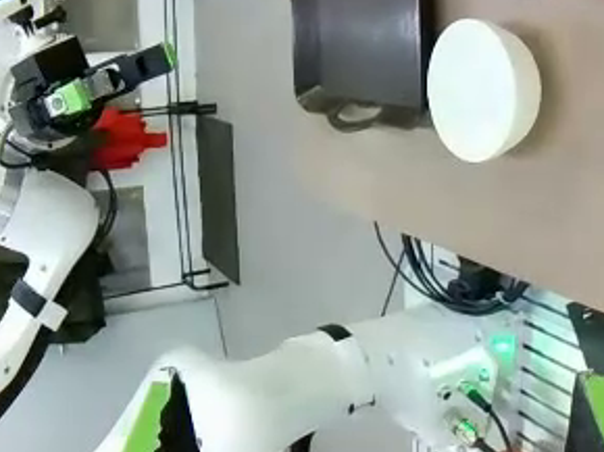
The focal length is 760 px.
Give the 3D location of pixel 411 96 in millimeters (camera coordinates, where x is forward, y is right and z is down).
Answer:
(708, 104, -123)

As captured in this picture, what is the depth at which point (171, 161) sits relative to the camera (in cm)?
396.5

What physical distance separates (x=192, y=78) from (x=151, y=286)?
45.33 inches

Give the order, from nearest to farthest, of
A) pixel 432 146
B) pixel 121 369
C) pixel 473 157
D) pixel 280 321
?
pixel 473 157 < pixel 432 146 < pixel 280 321 < pixel 121 369

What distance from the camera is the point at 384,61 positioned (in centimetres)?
74.3

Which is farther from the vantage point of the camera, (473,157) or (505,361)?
(505,361)

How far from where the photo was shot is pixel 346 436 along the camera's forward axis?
10.049 ft

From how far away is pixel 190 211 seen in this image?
13.375 ft

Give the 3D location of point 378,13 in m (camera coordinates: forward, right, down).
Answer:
(0.739, 0.075, -0.214)

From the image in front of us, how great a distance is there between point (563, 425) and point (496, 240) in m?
0.286

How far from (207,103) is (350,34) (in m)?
3.177

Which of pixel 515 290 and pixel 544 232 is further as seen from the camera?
pixel 515 290

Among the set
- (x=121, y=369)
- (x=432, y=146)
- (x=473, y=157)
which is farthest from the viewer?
(x=121, y=369)

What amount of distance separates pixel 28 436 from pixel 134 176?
64.63 inches

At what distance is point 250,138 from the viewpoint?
134.48 inches

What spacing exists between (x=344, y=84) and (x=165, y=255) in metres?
3.339

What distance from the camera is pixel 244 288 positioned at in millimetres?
3774

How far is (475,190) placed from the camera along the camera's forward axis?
66.3cm

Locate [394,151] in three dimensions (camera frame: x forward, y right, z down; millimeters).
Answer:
(780, 96, -78)

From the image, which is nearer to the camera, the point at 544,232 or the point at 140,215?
the point at 544,232

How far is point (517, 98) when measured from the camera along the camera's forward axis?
20.45 inches

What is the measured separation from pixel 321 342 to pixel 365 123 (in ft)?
0.818

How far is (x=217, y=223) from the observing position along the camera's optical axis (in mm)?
4037
